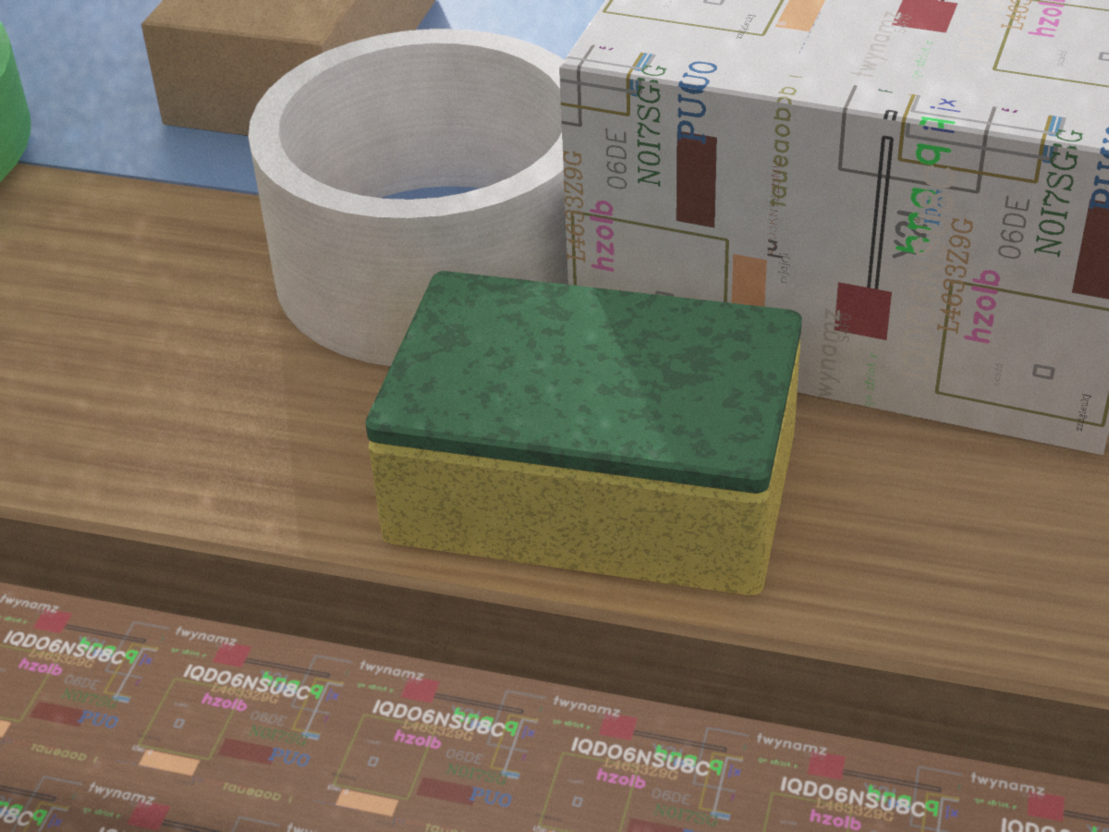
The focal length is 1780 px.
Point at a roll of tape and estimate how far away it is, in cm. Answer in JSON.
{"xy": [396, 144], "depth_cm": 51.7}
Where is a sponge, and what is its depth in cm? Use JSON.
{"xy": [589, 430], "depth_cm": 39.0}
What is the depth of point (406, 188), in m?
0.528
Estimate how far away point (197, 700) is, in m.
1.590
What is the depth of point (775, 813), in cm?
147.5
